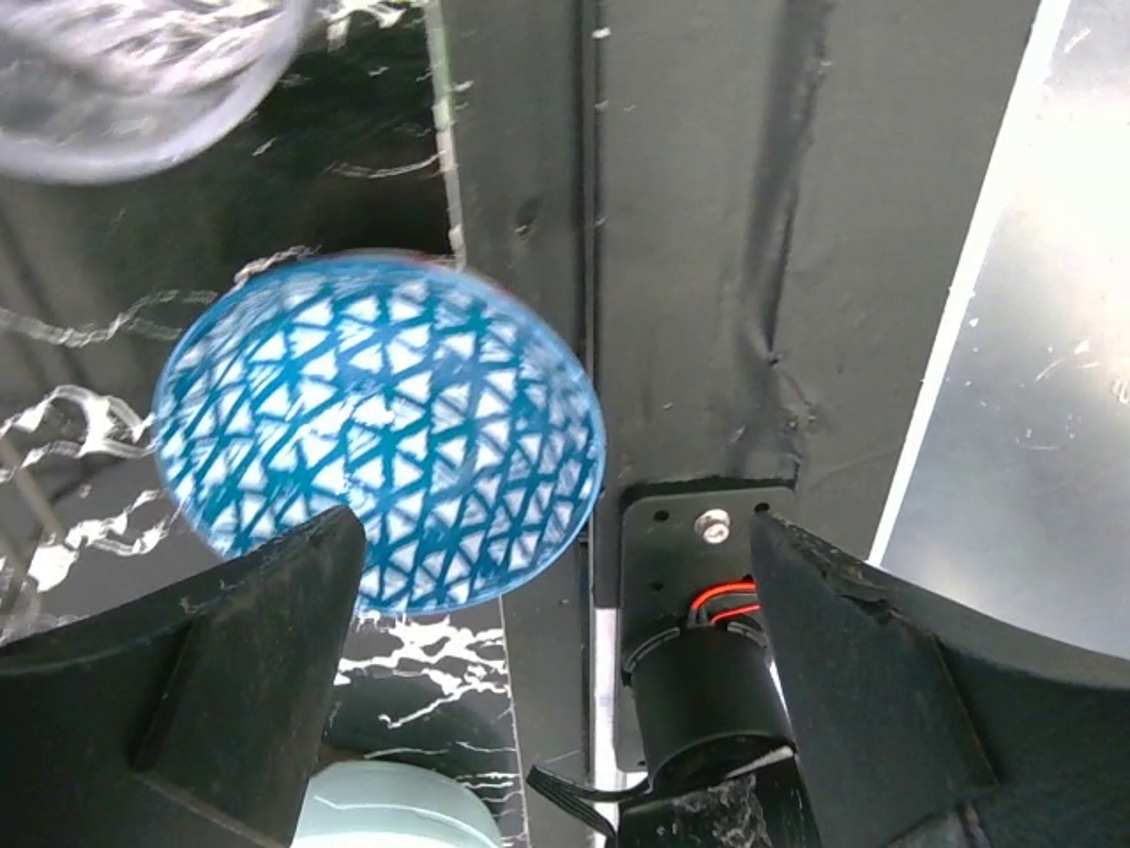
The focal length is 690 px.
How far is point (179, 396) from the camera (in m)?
0.178
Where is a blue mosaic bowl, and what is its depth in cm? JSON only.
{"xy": [378, 384], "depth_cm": 22.3}
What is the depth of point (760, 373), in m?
0.243
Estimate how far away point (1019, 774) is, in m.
0.062
